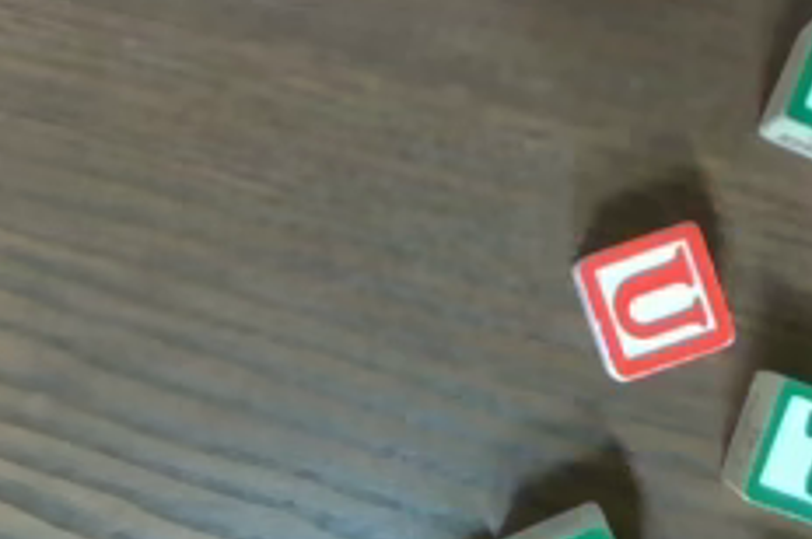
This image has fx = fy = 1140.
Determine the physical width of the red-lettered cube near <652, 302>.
around 3.0 cm

